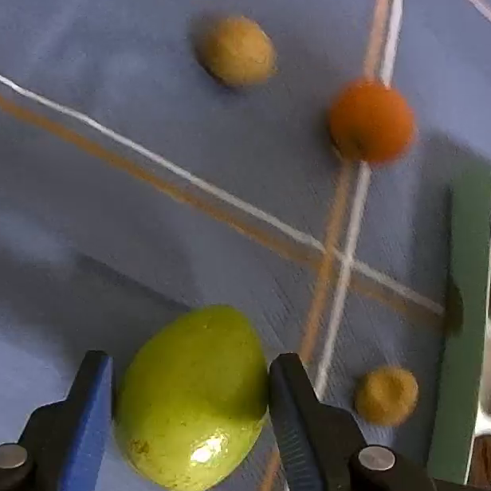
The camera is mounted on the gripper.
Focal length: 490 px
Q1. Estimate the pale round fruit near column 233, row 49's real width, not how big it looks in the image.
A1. About 1.1 inches.

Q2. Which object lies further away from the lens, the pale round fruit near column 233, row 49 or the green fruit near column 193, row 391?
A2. The pale round fruit is the more distant one.

